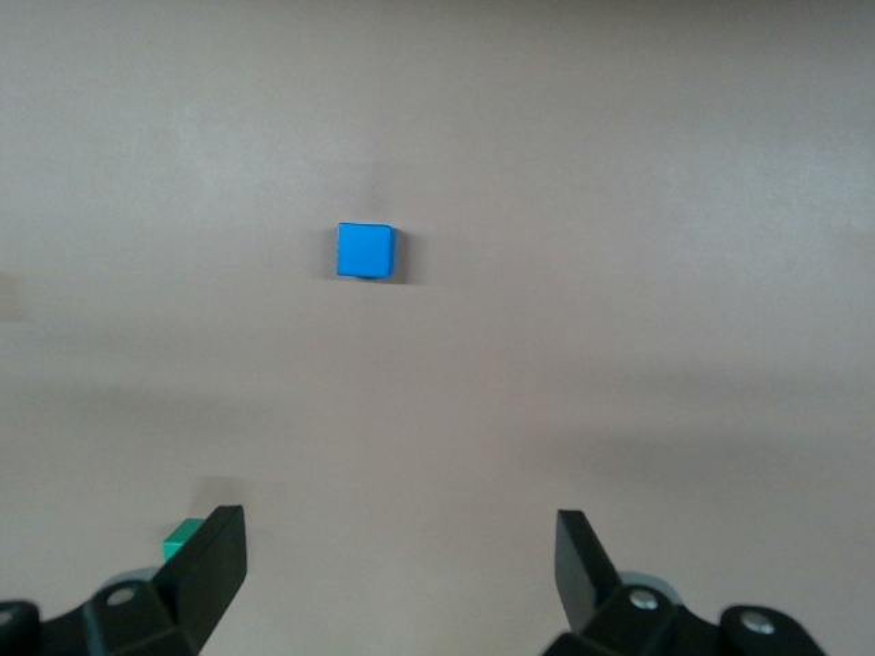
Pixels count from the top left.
Prompt: distance from camera to the blue block at column 365, row 245?
Response: 488 mm

Prompt: lateral offset of the blue block at column 365, row 245 from the gripper fingers?
Response: 55 mm left

